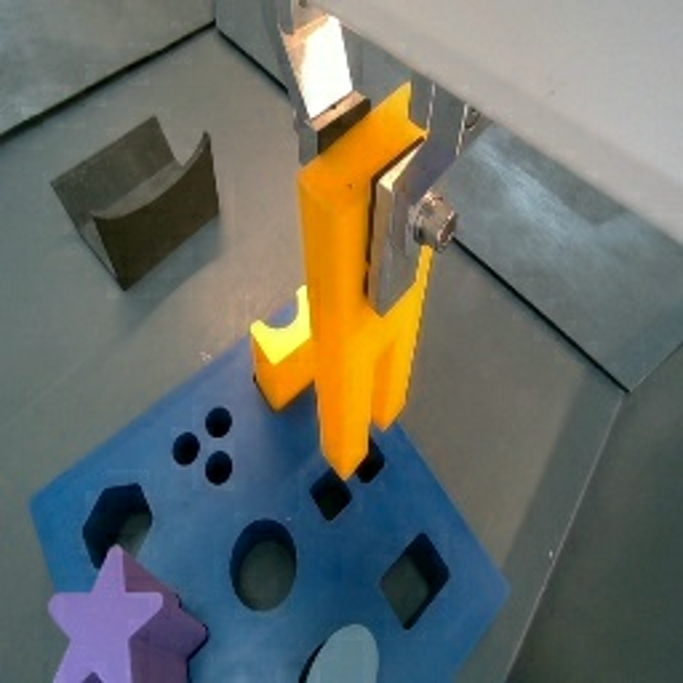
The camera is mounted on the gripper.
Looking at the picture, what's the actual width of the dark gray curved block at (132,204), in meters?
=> 0.148
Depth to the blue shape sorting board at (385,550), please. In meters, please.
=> 0.278
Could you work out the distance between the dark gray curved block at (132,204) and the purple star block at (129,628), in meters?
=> 0.367
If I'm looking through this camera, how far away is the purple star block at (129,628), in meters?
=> 0.160
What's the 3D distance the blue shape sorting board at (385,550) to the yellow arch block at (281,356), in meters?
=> 0.120
